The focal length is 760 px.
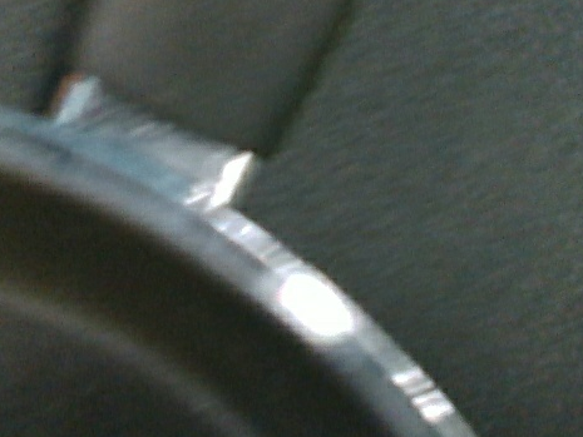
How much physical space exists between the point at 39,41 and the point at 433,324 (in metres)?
0.08

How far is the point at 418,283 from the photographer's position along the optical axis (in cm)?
12.7

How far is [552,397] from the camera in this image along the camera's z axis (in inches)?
5.01

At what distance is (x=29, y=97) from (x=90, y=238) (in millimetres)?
32

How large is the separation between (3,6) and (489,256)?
90mm

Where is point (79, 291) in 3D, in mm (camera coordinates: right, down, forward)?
(-33, 11, 118)

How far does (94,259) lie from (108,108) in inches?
0.89

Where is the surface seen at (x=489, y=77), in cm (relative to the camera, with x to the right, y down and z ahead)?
(3.3, -2.3, 12.6)

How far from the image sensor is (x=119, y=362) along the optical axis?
0.12 meters

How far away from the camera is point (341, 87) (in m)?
0.13

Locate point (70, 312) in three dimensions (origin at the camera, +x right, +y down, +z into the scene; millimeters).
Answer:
(-35, 15, 122)

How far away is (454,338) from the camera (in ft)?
0.42

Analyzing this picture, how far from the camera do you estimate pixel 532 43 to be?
126 mm

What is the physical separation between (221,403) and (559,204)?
64mm

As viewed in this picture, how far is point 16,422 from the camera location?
125 millimetres

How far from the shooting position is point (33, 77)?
0.411 feet

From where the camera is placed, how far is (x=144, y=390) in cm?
12.4

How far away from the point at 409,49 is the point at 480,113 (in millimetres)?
16
